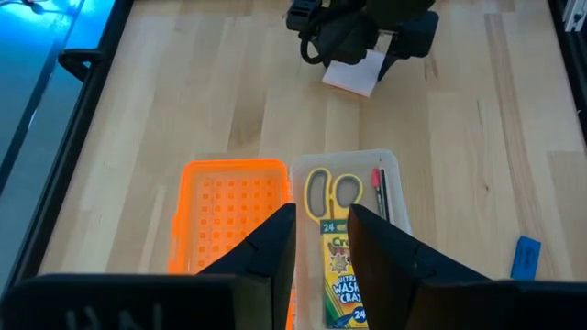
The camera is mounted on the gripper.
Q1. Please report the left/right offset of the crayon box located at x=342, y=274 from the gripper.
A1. right: 3.8 cm

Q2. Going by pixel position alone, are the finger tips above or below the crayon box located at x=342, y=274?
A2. above

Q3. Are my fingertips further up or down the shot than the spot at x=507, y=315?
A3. up

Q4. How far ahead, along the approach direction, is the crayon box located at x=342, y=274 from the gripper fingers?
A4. around 16.2 cm

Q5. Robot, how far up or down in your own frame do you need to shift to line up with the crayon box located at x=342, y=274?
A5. down: 15.9 cm

